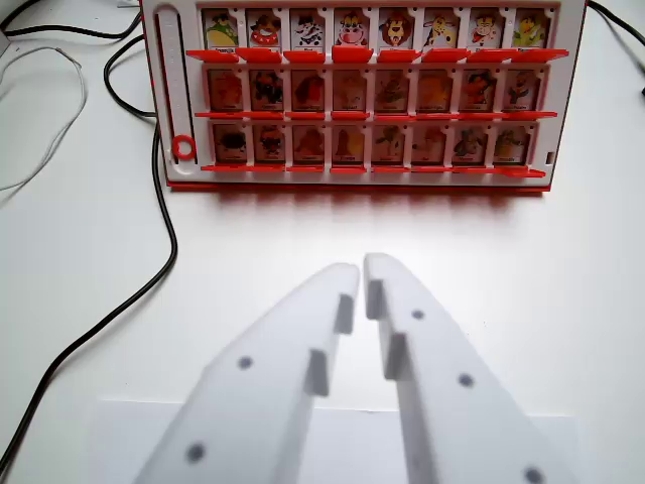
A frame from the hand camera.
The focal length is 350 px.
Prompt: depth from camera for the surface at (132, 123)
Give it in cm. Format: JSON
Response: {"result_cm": 33}

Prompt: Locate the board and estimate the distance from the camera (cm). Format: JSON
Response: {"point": [363, 96], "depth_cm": 27}

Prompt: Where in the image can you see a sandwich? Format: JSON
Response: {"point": null}

